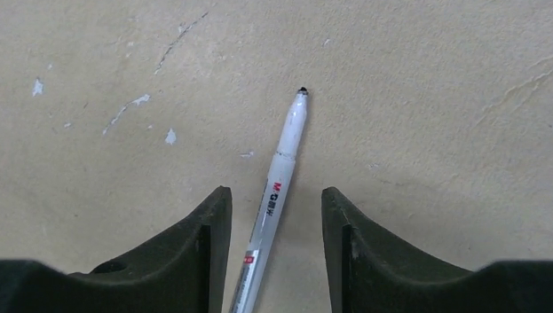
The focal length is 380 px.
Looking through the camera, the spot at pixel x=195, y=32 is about 16.7cm away.
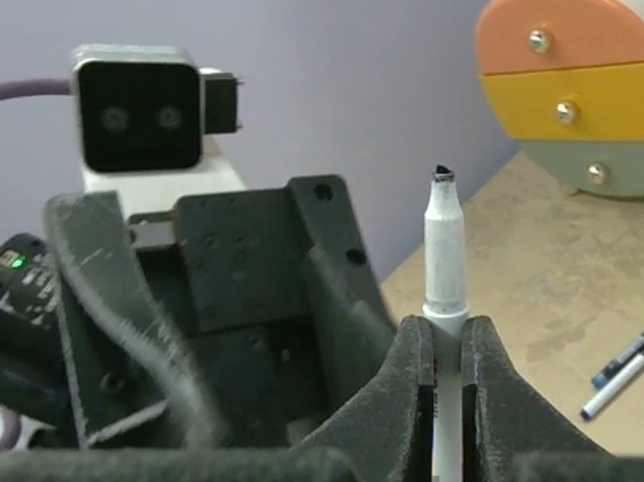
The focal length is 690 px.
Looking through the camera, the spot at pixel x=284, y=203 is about 25.5cm away.
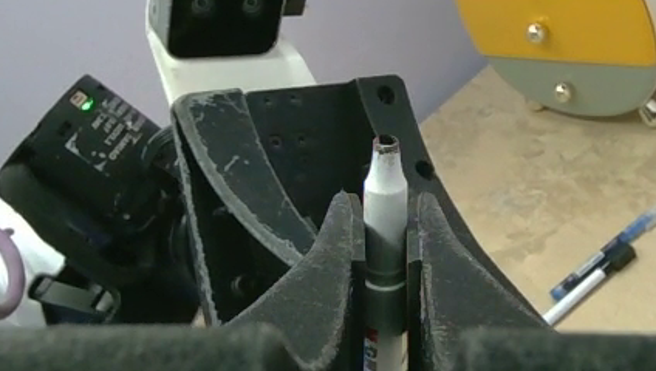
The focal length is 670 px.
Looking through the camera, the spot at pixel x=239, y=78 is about 24.0cm away.
